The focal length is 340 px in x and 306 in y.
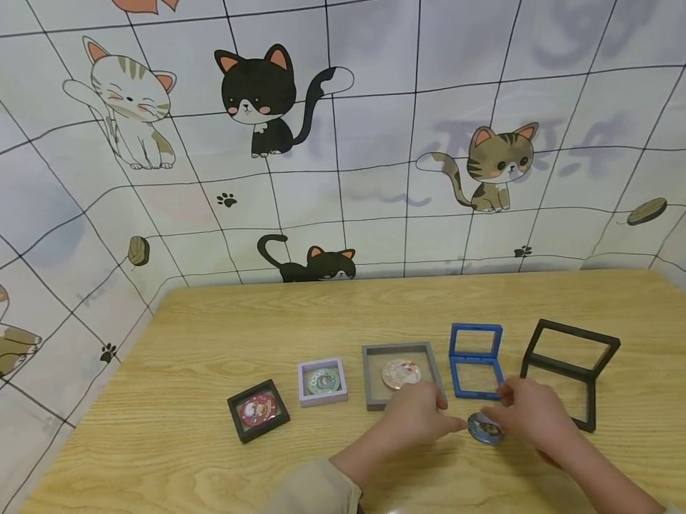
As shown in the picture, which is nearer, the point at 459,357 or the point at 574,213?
the point at 459,357

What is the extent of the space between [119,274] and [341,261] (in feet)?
1.324

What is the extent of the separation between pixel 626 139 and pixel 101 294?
34.67 inches

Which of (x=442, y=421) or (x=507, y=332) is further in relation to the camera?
(x=507, y=332)

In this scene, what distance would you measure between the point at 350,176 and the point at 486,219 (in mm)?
273

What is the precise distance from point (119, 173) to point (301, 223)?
1.028 feet

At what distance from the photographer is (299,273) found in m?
0.733

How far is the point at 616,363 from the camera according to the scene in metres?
0.506

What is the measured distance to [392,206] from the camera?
2.049 feet

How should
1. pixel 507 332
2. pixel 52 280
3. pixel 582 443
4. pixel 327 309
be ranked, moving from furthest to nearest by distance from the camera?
pixel 327 309 → pixel 507 332 → pixel 52 280 → pixel 582 443

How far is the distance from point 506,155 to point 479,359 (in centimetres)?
36.2

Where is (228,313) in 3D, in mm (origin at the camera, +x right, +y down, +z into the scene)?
(-226, 122, 659)

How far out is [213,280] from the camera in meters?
0.739

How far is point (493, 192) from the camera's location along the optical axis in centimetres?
60.1

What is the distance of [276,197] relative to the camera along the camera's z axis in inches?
23.84

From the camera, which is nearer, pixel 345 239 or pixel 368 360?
pixel 368 360

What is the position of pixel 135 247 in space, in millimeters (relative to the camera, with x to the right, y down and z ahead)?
(-381, -20, 613)

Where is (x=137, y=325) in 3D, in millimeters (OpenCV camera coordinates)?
(-379, 140, 615)

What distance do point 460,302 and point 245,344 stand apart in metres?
0.402

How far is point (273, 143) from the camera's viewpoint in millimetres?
540

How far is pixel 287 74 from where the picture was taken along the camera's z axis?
18.36 inches

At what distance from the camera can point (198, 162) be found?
540 millimetres

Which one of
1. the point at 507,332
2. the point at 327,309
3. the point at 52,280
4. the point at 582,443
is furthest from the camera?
the point at 327,309
